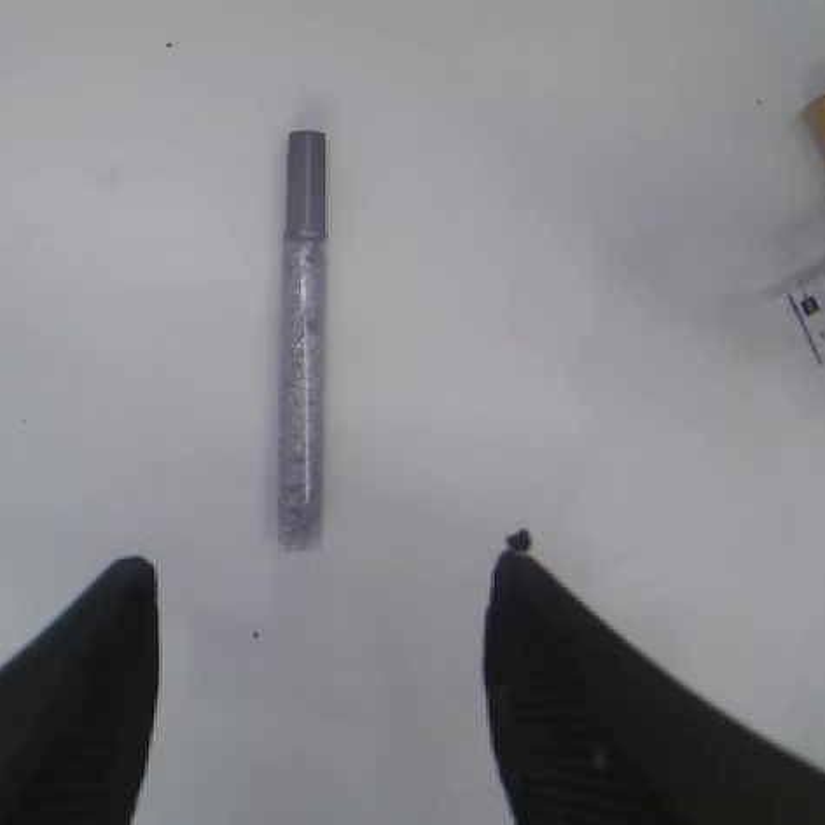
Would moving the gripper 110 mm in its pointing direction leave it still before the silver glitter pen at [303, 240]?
Yes.
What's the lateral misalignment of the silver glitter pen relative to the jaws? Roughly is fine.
Left: 5 mm.
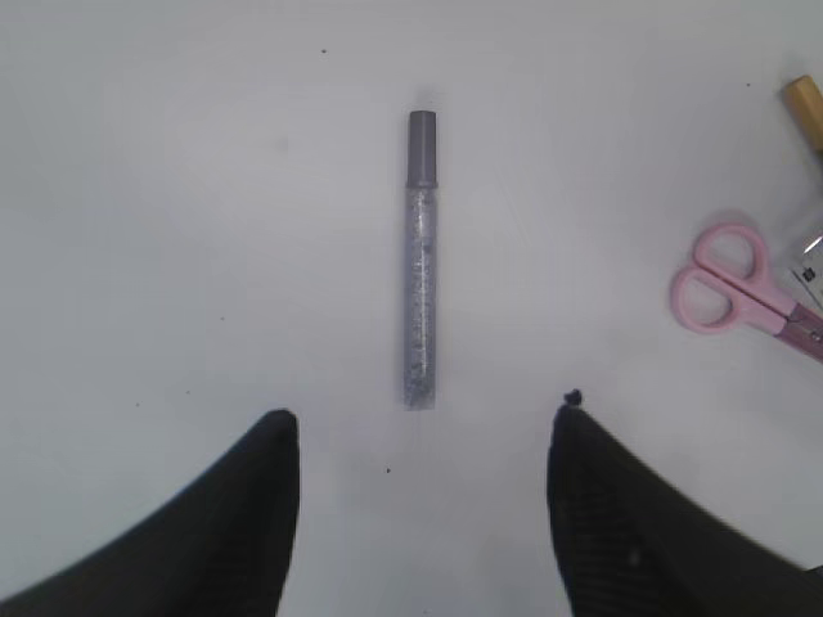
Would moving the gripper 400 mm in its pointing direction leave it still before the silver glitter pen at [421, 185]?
No.
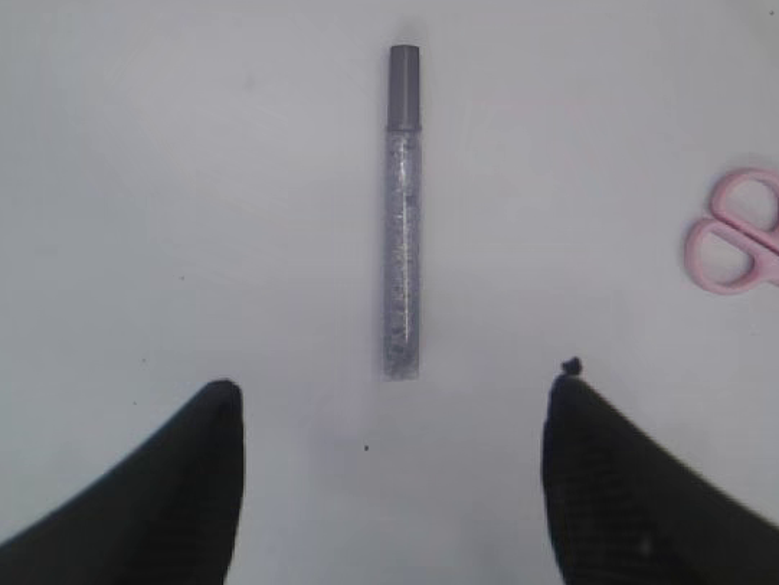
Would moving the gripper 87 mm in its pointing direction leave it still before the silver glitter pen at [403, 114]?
Yes.
